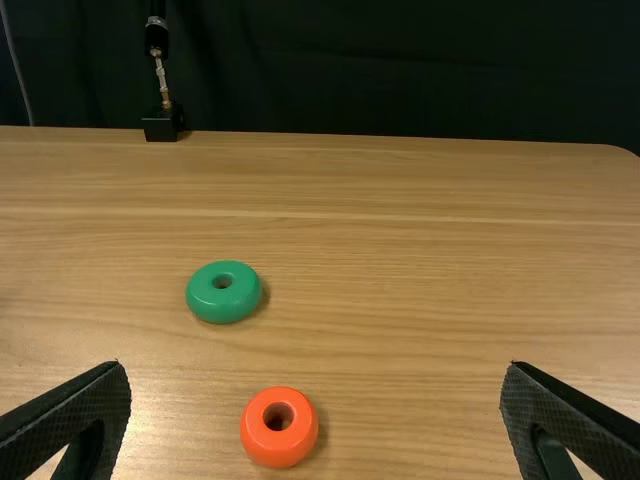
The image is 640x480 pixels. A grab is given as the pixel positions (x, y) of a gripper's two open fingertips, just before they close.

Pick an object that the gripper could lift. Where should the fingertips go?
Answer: [[173, 307], [274, 288]]

